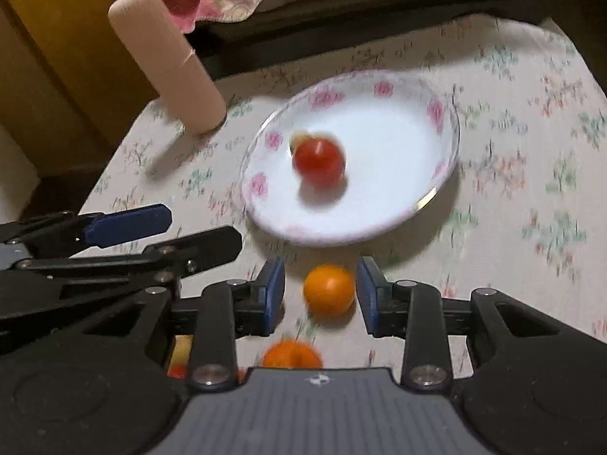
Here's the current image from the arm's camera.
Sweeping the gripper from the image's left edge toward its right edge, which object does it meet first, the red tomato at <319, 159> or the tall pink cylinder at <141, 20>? The tall pink cylinder.
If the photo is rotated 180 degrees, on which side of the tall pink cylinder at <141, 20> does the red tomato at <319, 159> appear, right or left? Left.
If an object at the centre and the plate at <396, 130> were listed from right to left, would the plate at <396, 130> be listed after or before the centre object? Before.
